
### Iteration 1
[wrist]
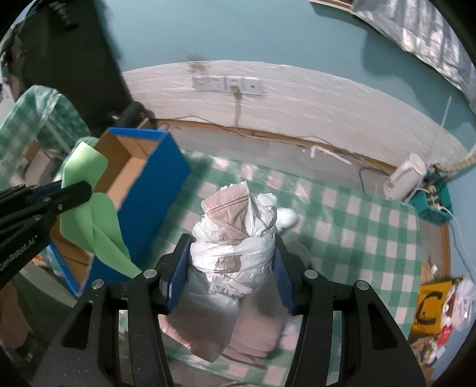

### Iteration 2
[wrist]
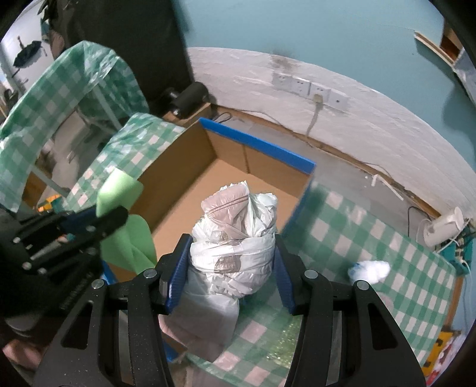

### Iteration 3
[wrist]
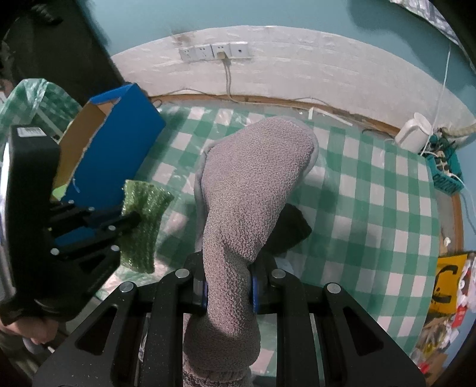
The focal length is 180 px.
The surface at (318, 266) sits 8.5 inches from the camera.
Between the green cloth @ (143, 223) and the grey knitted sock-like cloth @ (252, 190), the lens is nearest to the grey knitted sock-like cloth.
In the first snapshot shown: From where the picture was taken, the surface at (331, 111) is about 26.2 inches away.
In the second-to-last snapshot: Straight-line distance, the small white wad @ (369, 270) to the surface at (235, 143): 12.5 inches.
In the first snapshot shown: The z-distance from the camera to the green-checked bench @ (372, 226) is 11.5 inches.
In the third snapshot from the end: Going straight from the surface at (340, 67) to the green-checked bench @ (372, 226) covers 23.0 inches.
